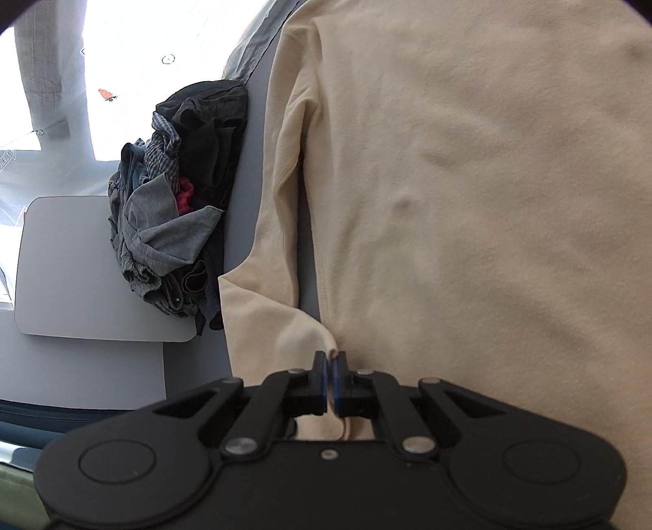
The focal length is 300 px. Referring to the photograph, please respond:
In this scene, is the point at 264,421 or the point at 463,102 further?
the point at 463,102

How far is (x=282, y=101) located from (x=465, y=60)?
20.4cm

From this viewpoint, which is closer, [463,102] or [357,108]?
[463,102]

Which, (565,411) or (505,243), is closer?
(565,411)

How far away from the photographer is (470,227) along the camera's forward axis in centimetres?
11.4

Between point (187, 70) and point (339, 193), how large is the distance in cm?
56.1

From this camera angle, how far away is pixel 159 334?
26.16 inches

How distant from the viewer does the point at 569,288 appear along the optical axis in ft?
0.260

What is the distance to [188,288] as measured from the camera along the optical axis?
46.4 cm

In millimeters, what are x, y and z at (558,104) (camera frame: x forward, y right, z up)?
(75, 85, 67)

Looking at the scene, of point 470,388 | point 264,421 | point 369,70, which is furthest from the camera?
point 369,70

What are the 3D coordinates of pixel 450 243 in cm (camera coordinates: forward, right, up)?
(12.2, 5.0, 1.7)

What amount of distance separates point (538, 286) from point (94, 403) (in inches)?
36.91

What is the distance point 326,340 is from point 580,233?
0.140 meters

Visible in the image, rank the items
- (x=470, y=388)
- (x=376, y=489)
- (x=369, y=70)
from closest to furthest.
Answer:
(x=376, y=489)
(x=470, y=388)
(x=369, y=70)

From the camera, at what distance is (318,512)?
39 mm

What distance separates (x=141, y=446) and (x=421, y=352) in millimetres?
118

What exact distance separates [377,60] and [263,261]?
0.184m

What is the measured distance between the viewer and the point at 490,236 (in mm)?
106

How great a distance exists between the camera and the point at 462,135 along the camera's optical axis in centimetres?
11.5

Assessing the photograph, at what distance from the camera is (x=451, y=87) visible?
0.385ft

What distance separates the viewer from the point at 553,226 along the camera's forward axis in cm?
8.4

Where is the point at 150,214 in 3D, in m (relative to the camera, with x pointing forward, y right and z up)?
(0.451, -0.317, 0.119)
